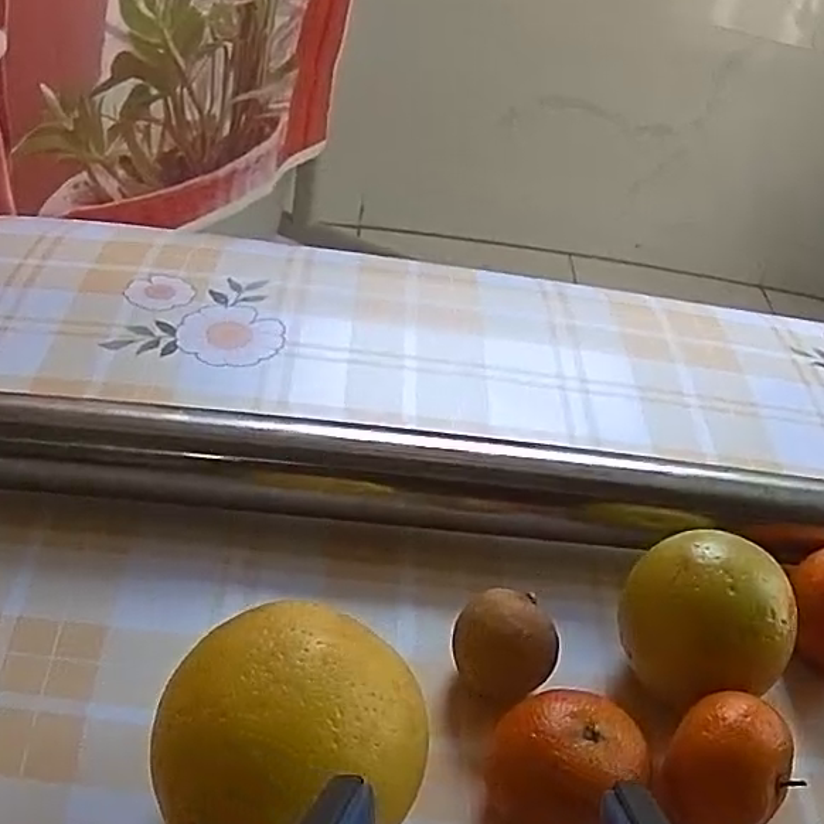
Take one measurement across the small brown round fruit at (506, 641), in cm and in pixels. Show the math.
True size ≈ 2.6 cm
Endpoints: (459, 673), (547, 614)
Size in pixels = sqrt((547 - 459)^2 + (673 - 614)^2) = 106 px
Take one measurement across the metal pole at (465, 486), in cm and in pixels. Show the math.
True size ≈ 2.6 cm
Endpoints: (461, 530), (470, 438)
Size in pixels = sqrt((470 - 461)^2 + (530 - 438)^2) = 92 px
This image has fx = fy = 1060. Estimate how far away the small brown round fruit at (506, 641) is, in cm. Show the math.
Depth = focal length * true size / size in pixels = 1060 * 2.6 / 106 = 26.0 cm
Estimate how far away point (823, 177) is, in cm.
138.7
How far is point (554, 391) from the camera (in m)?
0.376
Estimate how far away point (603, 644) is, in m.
0.291
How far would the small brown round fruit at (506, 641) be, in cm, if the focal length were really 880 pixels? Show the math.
Depth = focal length * true size / size in pixels = 880 * 2.6 / 106 = 21.6 cm
